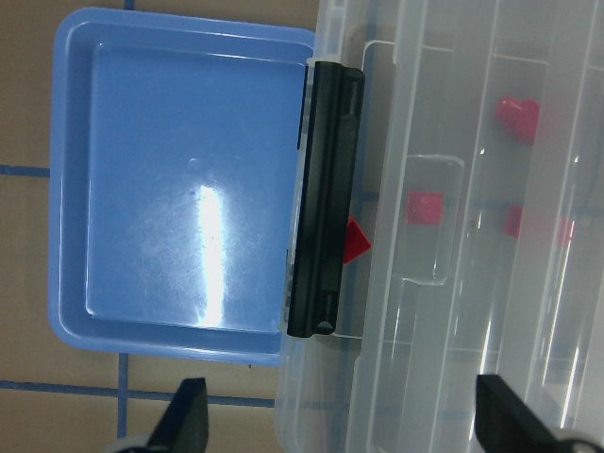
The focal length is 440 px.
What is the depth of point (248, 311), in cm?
46.8
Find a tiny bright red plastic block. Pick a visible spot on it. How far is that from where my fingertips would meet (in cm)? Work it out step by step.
Where the fingertips would meet: at (338, 385), depth ≈ 16.0 cm
Tiny bright red plastic block: at (517, 117), depth ≈ 43.4 cm
Forward = object depth - fingertip depth = 43.4 - 16.0 = 27.4 cm
Right of the fingertips ≈ 19.9 cm
Down from the fingertips ≈ -16.8 cm
Distance = sqrt(forward^2 + right^2 + down^2) = sqrt(27.4^2 + 19.9^2 + (-16.8)^2) = 37.8 cm
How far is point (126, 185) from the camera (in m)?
0.452
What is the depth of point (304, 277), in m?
0.283
